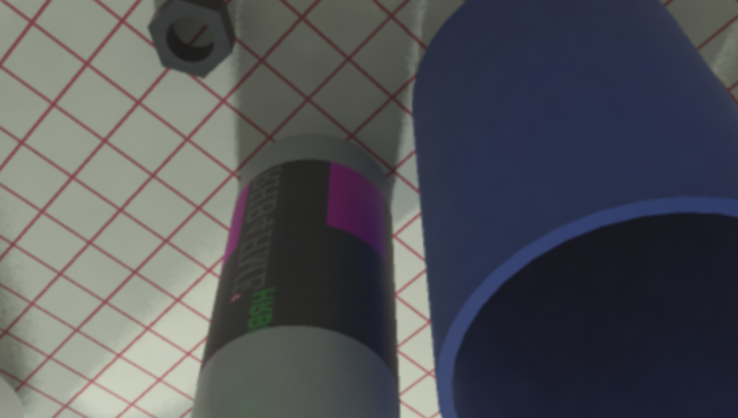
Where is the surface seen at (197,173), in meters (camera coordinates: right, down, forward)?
(-0.051, -0.010, 0.274)

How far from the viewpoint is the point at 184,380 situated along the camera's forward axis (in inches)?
12.61

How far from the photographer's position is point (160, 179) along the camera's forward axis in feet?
0.903

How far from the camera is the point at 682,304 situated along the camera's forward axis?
225mm

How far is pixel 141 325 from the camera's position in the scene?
0.306 metres

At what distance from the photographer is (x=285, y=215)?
231 mm

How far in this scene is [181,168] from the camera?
0.896 ft

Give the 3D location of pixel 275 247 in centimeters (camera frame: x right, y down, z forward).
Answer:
(-2.3, 1.0, 22.0)

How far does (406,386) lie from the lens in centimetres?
32.3

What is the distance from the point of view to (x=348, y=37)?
25.1 centimetres
